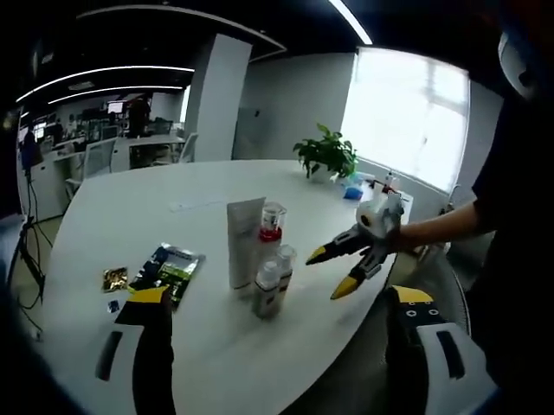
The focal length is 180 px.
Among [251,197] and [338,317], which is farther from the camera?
[251,197]

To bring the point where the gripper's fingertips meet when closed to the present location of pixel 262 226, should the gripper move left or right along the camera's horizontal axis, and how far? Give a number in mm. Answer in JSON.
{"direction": "left", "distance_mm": 24}

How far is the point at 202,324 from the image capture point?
8.85 inches

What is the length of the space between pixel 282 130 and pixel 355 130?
132.4 cm

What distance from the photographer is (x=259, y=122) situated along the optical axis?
3.39 meters

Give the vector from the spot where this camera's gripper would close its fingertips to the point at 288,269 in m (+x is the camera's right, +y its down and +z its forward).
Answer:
(0.014, 0.040, 0.132)

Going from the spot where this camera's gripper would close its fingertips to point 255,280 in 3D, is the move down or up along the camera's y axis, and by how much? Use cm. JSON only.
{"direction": "down", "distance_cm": 5.1}

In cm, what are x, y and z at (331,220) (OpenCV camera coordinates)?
(19.0, 5.0, 65.7)

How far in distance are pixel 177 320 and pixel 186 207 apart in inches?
15.86

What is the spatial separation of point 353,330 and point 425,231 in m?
0.23

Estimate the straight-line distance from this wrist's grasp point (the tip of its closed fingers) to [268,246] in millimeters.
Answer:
152

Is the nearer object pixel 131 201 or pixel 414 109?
pixel 131 201

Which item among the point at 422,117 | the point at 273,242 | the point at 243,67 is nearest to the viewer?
the point at 273,242

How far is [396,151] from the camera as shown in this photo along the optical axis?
1.96 metres

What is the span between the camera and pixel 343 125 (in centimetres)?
238.5

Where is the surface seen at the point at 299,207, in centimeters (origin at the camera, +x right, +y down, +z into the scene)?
(7.5, 0.2, 70.9)

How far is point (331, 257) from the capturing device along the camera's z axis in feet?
1.07

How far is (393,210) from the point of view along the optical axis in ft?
0.83

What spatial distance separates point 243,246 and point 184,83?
6.33m

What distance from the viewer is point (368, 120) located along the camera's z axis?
2.12 meters

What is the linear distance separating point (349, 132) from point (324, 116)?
483 mm

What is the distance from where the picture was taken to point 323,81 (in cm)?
236.2

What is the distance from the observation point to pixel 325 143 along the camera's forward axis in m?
1.01

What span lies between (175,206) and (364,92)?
2.70 m

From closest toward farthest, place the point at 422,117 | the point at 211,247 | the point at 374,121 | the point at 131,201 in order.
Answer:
the point at 211,247 < the point at 131,201 < the point at 422,117 < the point at 374,121

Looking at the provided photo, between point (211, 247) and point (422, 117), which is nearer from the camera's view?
point (211, 247)

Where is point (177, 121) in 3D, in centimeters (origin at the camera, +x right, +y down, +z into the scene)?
(-328.4, -272.7, 467.0)
